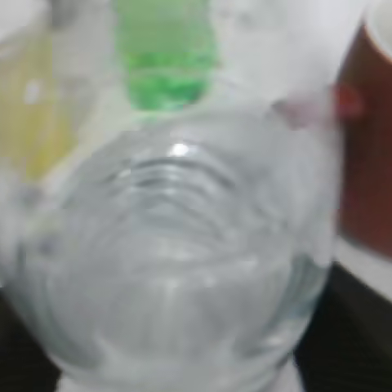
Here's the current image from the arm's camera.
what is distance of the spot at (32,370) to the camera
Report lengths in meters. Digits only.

0.08

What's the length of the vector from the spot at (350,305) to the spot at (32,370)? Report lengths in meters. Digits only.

0.06

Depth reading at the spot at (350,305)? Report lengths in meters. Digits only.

0.08

